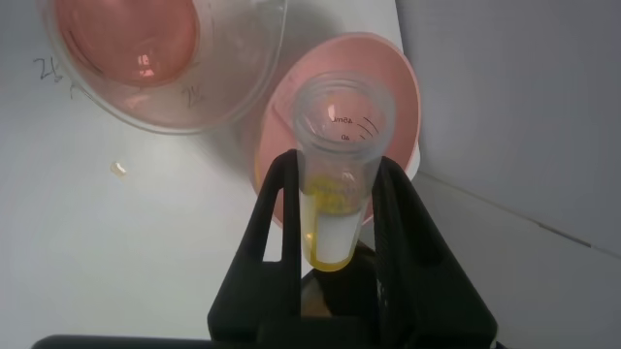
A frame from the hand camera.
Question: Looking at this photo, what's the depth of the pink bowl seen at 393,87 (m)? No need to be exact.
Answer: 0.25 m from the camera.

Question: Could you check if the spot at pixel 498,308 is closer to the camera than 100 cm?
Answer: yes

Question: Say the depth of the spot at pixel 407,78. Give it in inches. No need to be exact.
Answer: Roughly 9 in.

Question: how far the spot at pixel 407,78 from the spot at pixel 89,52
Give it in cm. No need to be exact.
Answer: They're about 21 cm apart.

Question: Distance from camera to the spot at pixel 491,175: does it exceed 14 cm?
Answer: yes

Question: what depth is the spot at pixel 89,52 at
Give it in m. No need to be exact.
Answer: About 0.18 m.

